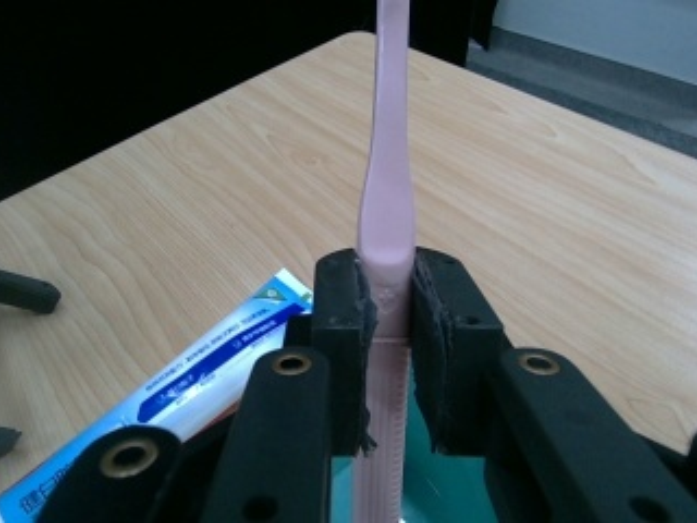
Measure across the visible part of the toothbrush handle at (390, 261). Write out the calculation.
Real size ~ 1.0 cm
Edges: (360, 261), (412, 262)
Size in pixels = sqrt((412 - 360)**2 + (262 - 261)**2) = 52 px
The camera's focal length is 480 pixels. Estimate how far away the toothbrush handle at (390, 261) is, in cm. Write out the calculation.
Distance from the camera = focal length * real size / size in pixels = 480 * 1.0 / 52 = 9.2 cm
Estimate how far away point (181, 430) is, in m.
0.236
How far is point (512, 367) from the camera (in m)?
0.070
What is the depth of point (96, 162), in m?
0.435
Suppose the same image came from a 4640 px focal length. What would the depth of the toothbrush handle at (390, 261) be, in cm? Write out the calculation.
Distance from the camera = focal length * real size / size in pixels = 4640 * 1.0 / 52 = 89.2 cm
